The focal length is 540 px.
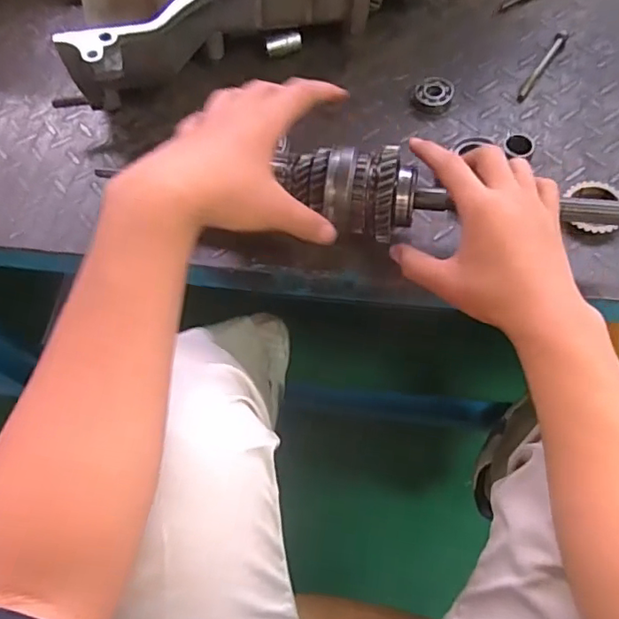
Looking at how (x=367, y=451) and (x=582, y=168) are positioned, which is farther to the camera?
(x=367, y=451)

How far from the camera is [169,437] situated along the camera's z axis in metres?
0.331

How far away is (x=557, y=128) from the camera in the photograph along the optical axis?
1.738 ft

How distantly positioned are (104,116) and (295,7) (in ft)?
0.751

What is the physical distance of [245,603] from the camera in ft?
1.167

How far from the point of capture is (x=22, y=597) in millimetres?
272

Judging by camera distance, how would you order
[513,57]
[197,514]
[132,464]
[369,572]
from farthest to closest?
[369,572]
[513,57]
[197,514]
[132,464]

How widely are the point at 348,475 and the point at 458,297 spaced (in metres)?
0.667

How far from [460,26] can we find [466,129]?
0.151 metres

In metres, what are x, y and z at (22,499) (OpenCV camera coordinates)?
(-0.152, 0.101, 0.290)

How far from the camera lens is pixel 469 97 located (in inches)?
22.18

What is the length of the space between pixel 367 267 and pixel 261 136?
0.161m

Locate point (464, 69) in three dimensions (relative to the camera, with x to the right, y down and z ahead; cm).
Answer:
(16.5, -25.5, 58.0)

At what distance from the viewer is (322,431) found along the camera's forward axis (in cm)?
101.2

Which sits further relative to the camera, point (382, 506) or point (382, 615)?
point (382, 506)

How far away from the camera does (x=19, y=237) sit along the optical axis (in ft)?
1.725

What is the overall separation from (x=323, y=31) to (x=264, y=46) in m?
0.073

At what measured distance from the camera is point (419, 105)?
0.559 m

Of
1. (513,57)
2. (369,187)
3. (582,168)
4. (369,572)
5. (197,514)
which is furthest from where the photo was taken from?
(369,572)

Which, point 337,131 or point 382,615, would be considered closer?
point 337,131

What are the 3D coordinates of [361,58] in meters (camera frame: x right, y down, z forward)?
(0.058, -0.274, 0.603)

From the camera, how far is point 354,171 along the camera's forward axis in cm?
43.3

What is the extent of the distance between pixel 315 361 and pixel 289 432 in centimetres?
14.5
